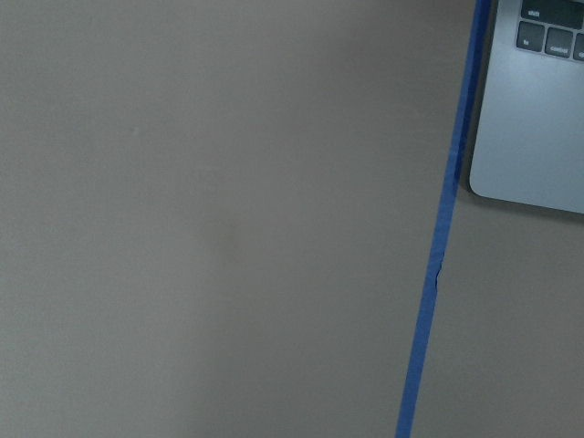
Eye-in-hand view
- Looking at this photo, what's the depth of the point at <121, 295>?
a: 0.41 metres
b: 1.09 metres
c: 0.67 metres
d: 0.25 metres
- d
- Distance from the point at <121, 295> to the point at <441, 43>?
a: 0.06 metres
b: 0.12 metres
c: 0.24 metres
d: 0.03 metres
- c
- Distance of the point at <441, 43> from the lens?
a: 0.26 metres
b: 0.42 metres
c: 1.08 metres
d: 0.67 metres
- a
